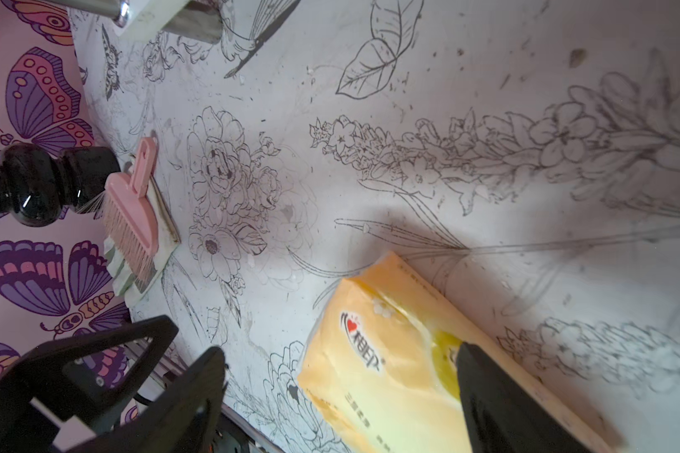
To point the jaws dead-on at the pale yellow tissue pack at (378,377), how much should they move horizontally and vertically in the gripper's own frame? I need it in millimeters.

right: 16mm; down: 35mm

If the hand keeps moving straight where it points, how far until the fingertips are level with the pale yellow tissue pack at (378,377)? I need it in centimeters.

1.9cm

